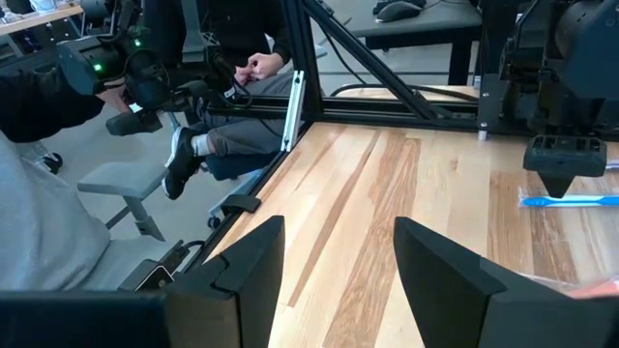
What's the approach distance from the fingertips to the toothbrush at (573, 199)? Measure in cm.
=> About 23.9 cm
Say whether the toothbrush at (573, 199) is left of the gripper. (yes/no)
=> No
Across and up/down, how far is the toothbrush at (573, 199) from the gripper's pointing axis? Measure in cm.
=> 30.0 cm right / 10.1 cm down
